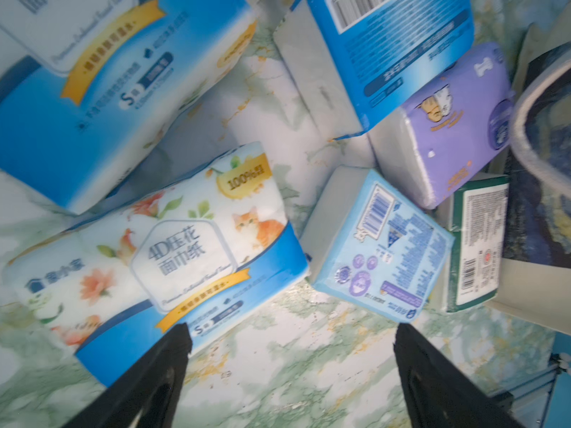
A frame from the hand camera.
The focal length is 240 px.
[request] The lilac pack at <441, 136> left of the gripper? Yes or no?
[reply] no
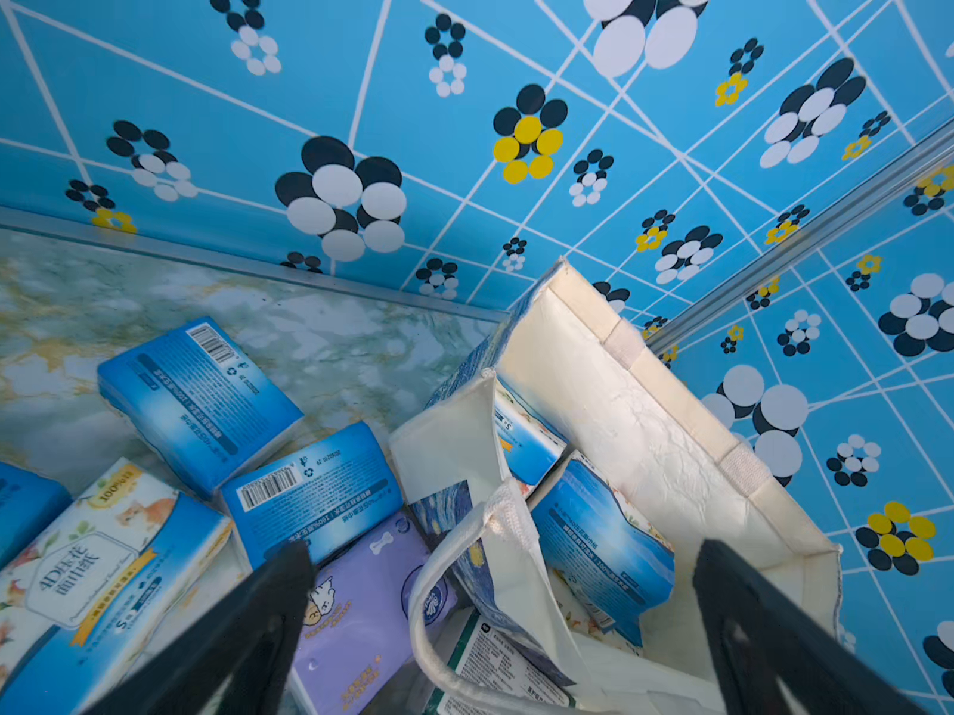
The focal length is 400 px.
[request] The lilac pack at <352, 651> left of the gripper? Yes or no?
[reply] yes
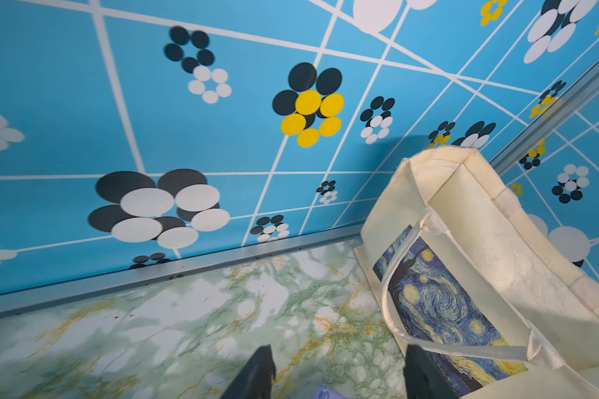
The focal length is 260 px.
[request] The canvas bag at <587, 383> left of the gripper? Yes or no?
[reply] no
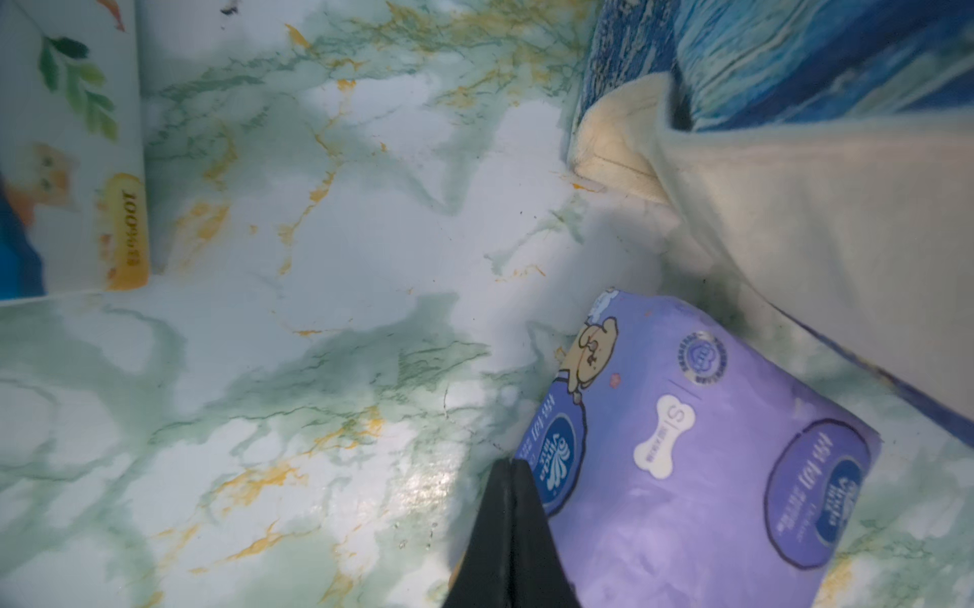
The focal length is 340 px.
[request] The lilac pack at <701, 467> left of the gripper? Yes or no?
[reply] no
